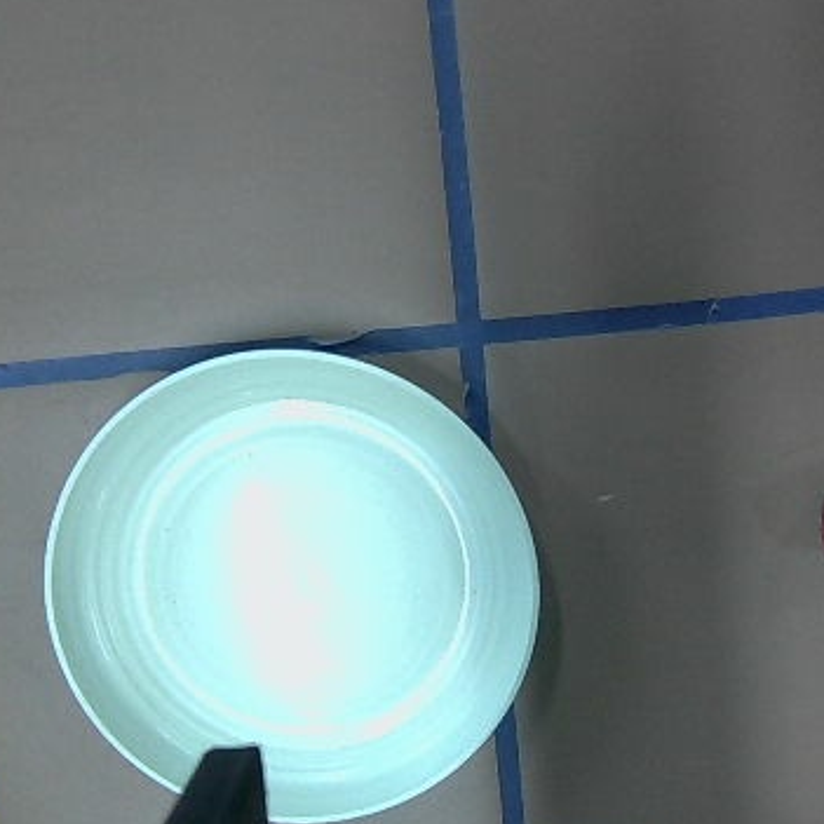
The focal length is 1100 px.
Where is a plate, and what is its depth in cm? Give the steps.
Position in the image: (294, 557)
Endpoints: (55, 511), (529, 655)
Span in pixels = sqrt((529 - 55)^2 + (655 - 511)^2) = 495 px
Physical span ≈ 19.9 cm
Depth = focal length * physical span / span in pixels = 1100 * 19.9 / 495 = 44.2 cm
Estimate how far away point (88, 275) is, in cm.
43.6
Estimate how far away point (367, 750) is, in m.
0.476
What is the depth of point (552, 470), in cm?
46.0
